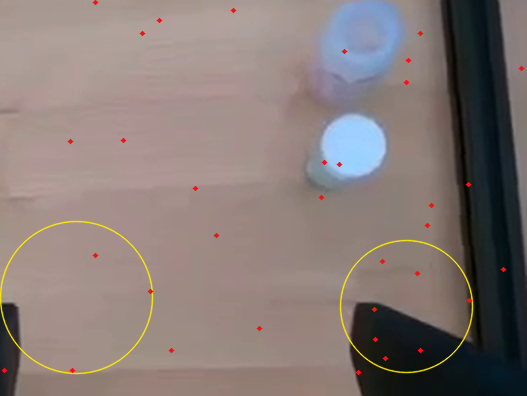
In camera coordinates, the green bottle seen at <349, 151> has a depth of 27.0 cm.
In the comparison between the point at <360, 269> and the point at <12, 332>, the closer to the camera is the point at <12, 332>.
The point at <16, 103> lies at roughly 32.3 cm from the camera.
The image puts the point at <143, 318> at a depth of 31.5 cm.
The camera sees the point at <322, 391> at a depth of 31.8 cm.
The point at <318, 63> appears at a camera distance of 32.8 cm.
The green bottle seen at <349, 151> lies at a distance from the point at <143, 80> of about 12.5 cm.
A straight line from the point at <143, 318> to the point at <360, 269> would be 11.4 cm long.
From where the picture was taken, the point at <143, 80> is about 33.0 cm away.
